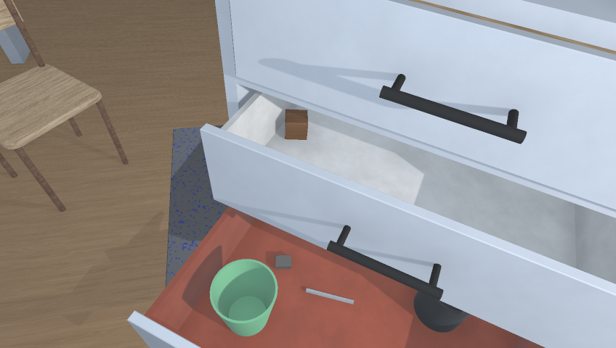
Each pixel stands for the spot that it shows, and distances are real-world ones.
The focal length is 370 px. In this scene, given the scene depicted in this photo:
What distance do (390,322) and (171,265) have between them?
1.514 ft

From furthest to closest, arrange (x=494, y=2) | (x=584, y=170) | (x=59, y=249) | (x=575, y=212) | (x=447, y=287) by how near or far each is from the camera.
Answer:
1. (x=59, y=249)
2. (x=575, y=212)
3. (x=447, y=287)
4. (x=584, y=170)
5. (x=494, y=2)

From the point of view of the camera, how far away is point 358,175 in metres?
0.542

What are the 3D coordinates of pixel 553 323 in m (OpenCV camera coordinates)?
(0.243, 0.149, 0.366)

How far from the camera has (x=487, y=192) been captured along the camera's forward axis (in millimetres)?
539

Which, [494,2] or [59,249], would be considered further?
[59,249]

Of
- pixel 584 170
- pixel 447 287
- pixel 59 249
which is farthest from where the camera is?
pixel 59 249

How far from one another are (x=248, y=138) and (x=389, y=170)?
0.214m

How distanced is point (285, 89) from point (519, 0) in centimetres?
23.1

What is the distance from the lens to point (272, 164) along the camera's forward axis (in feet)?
1.276

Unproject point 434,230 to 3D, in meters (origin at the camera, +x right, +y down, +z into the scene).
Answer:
(0.119, 0.053, 0.349)

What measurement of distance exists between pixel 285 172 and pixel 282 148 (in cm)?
18.4

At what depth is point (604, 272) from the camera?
410mm

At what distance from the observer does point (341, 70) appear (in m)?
0.365

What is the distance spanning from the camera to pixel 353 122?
419 millimetres

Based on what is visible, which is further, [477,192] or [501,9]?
[477,192]

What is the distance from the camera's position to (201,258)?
0.507 metres

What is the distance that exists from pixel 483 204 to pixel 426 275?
18.1 centimetres

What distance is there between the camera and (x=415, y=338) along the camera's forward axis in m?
0.540

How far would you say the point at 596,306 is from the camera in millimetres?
324

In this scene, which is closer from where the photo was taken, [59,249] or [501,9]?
[501,9]

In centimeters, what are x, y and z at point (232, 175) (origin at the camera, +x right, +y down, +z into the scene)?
(-9.0, 0.1, 43.7)

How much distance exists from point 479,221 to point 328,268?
241 millimetres
